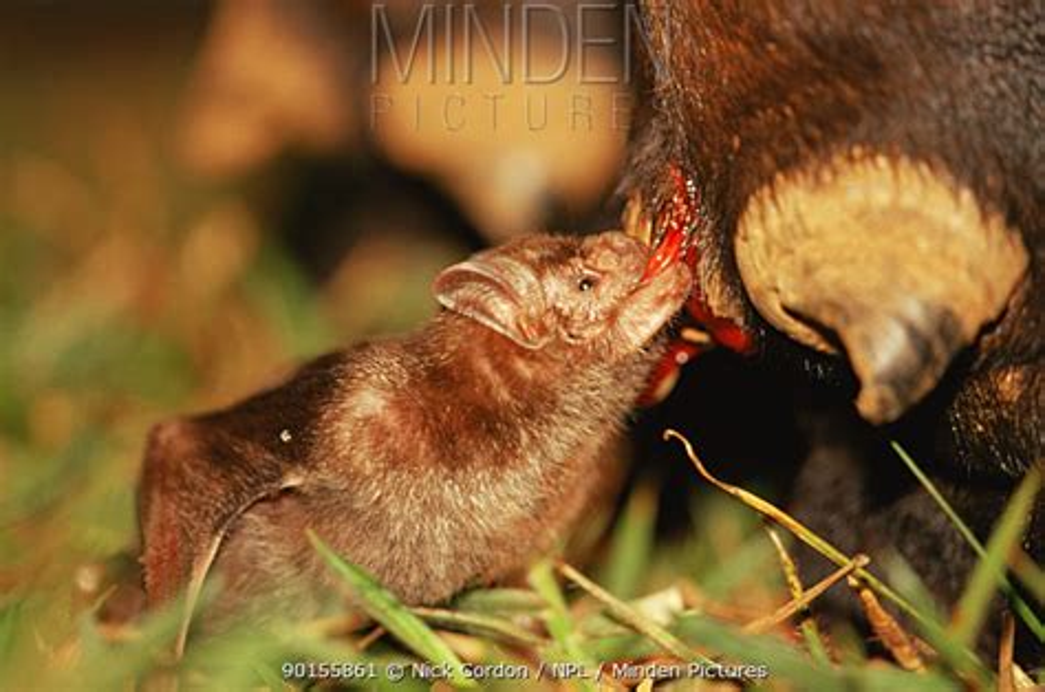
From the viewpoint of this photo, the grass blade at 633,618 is 34.8 centimetres away.
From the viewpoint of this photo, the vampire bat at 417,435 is 34.3 centimetres away.
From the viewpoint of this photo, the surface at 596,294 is 34.3 centimetres away.
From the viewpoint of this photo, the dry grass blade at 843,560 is 33.9 centimetres away.
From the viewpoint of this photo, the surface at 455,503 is 34.4 centimetres away.
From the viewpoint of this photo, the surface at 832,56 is 30.0 centimetres away.
